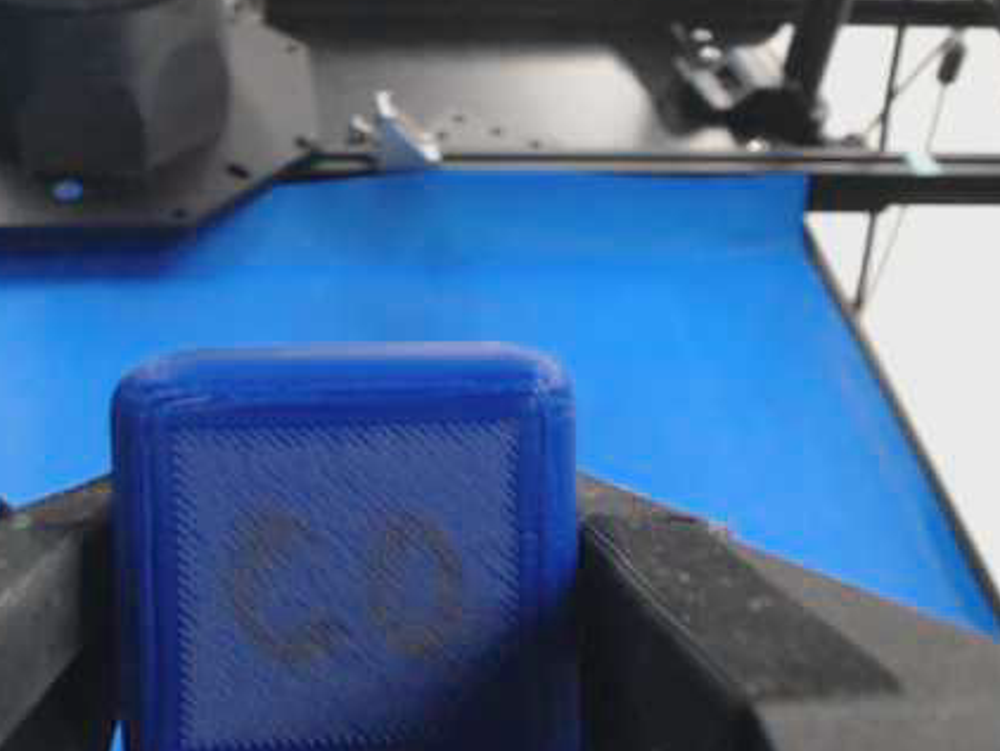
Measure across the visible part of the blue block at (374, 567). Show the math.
Actual span ≈ 4.1 cm
Endpoints: (121, 575), (573, 562)
Span in pixels = √((573 - 121)² + (575 - 562)²) = 452 px
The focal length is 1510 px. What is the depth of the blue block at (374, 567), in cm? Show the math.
Distance from the camera = focal length · actual span / span in pixels = 1510 · 4.1 / 452 = 13.7 cm
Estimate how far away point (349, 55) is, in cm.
74.3
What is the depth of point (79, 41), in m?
0.57
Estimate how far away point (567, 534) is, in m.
0.14
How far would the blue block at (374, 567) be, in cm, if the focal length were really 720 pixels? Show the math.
Distance from the camera = focal length · actual span / span in pixels = 720 · 4.1 / 452 = 6.5 cm
